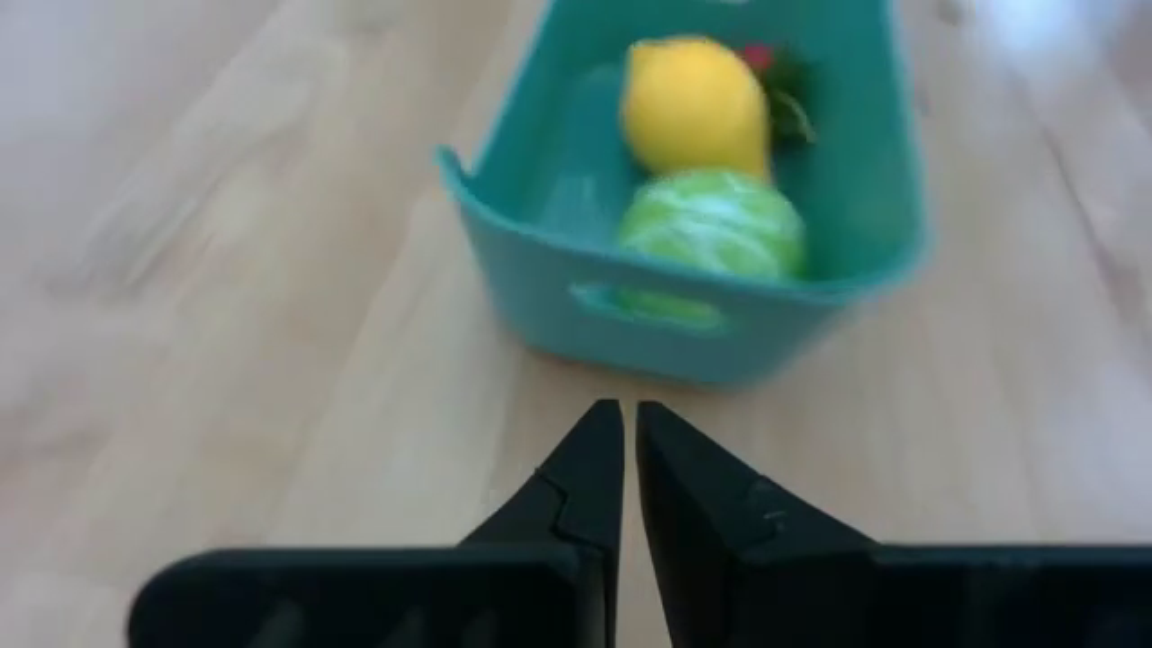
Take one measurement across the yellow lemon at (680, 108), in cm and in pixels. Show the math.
Actual span ≈ 4.5 cm
Edges: (621, 108), (767, 108)
Span in the image = 767 - 621 = 146 px
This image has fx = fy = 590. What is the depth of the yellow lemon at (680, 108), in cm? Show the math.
Depth = focal length * actual span / span in the image = 590 * 4.5 / 146 = 18.2 cm
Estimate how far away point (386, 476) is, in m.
0.142
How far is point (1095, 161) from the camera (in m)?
0.235
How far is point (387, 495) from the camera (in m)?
0.139
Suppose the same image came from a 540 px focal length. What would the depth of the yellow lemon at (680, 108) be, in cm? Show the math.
Depth = focal length * actual span / span in the image = 540 * 4.5 / 146 = 16.6 cm
